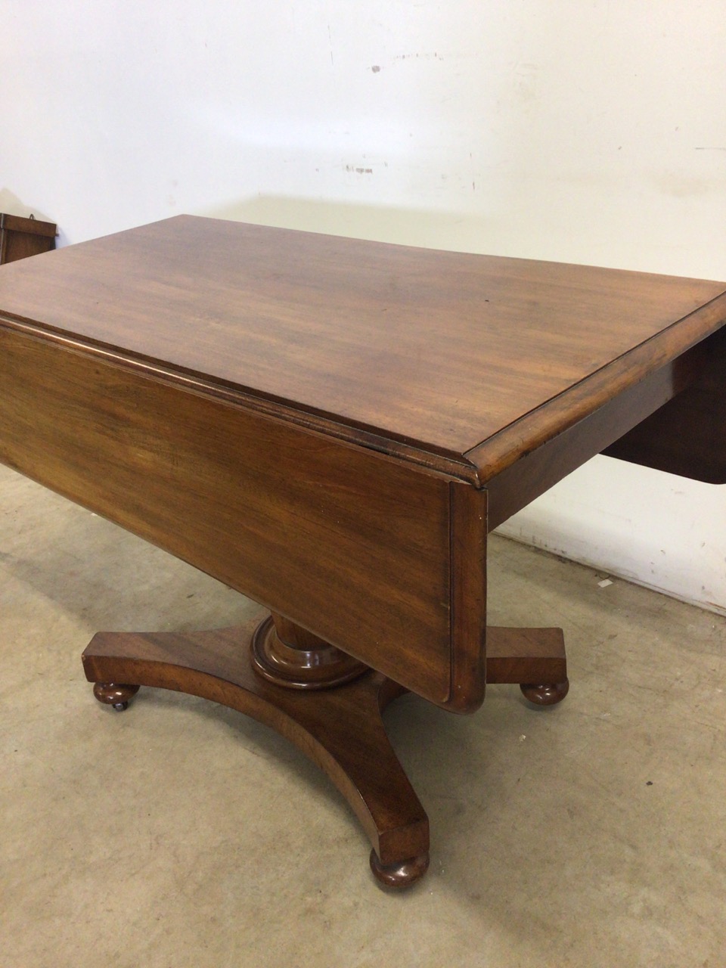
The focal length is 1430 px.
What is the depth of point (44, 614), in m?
2.81
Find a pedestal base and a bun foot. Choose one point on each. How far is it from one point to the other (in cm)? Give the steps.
Pedestal base: pixel (320, 715), depth ≈ 230.8 cm
Bun foot: pixel (399, 870), depth ≈ 211.5 cm
Difference in the image plane ≈ 23.3 cm
Depth difference = 230.8 - 211.5 = 19.3 cm
Distance = sqrt(difference in the image plane^2 + depth difference^2) = sqrt(23.3^2 + 19.3^2) = 30.3 cm
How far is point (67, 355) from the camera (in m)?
2.08
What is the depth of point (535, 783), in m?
2.30
